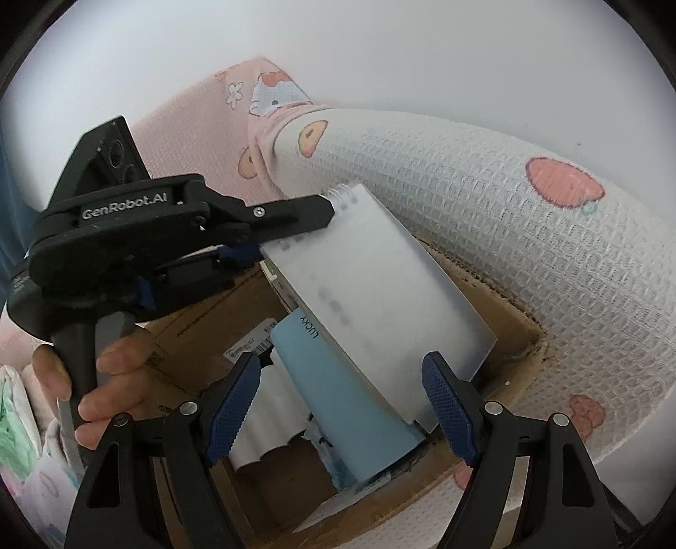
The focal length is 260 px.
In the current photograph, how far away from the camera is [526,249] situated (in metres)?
0.113

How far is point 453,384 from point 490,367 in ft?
0.306

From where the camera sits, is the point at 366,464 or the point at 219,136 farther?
the point at 219,136

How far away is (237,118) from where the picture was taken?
1.325 feet

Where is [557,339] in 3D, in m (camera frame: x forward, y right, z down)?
(0.109, 0.128, 0.032)

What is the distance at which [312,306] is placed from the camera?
131mm

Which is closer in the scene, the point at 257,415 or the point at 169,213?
the point at 169,213

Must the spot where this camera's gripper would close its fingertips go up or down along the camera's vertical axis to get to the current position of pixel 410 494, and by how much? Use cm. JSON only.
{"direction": "down", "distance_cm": 5.5}

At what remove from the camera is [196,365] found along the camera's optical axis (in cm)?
27.1

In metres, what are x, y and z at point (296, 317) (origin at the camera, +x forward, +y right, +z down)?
(0.225, -0.036, 0.029)

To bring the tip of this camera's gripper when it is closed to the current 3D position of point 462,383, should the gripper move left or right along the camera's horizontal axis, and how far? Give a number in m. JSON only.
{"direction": "right", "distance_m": 0.044}

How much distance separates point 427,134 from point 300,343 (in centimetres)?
19.6

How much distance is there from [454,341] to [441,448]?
0.201 feet

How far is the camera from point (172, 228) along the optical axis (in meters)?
0.091

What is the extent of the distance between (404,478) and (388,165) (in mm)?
211

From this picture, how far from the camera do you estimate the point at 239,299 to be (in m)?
0.260

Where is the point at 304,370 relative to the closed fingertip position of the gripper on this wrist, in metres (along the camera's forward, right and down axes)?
(0.070, -0.028, 0.032)

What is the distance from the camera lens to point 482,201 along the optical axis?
12.9 cm

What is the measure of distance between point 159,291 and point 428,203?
0.581ft

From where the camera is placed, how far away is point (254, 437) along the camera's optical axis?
25.5cm

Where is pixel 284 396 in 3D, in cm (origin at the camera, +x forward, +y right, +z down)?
(27.4, -6.1, 12.8)

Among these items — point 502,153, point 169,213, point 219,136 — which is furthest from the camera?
point 219,136

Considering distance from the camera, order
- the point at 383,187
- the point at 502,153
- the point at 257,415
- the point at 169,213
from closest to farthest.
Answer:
the point at 169,213, the point at 502,153, the point at 383,187, the point at 257,415

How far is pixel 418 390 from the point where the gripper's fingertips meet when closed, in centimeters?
4.9

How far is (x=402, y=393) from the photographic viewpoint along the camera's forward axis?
130 millimetres

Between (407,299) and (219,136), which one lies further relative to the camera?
(219,136)
